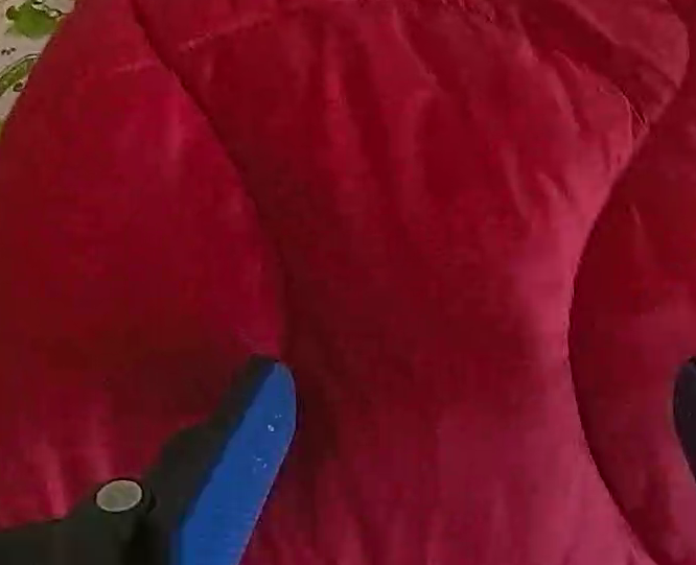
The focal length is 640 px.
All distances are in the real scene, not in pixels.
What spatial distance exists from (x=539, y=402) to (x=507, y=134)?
0.067 metres

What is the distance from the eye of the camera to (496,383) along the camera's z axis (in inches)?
5.30

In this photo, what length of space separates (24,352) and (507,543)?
4.41 inches

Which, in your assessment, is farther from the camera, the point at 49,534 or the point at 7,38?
the point at 7,38

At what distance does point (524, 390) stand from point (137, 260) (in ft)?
0.293

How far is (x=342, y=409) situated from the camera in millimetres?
133

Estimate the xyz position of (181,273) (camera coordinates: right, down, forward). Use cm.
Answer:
(-3.7, -0.1, 14.0)

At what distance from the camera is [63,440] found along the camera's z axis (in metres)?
0.126

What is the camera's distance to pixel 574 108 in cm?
16.1

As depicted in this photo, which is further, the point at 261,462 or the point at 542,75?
the point at 542,75

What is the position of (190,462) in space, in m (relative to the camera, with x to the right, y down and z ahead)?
(-0.023, 0.026, 0.089)

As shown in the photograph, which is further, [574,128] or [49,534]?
[574,128]

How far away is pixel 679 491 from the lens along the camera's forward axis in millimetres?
129

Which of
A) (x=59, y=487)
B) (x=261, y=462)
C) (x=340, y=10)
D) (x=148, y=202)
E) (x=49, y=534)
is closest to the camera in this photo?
(x=49, y=534)

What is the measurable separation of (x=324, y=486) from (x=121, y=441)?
0.043m

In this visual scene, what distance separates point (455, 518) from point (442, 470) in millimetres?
11

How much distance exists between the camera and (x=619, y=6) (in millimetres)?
184

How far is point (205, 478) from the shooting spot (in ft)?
0.280

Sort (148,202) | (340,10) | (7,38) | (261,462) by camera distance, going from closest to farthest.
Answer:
1. (261,462)
2. (148,202)
3. (340,10)
4. (7,38)

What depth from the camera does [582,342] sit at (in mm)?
138

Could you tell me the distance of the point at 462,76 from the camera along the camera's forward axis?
0.533ft

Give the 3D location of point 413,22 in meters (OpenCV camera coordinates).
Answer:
(0.017, -0.073, 0.171)

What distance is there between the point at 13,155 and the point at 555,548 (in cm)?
16.2
